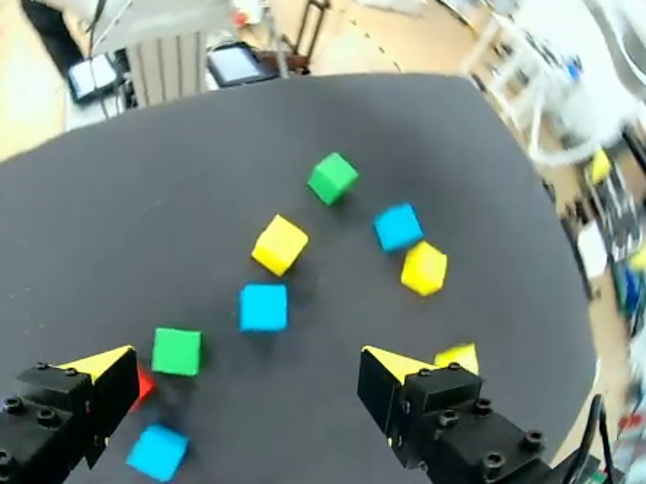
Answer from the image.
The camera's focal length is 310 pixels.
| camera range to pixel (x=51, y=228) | 19cm |
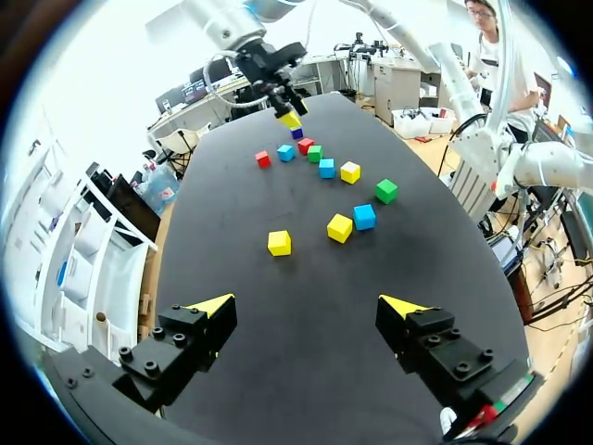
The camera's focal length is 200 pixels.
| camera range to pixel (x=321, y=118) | 61cm |
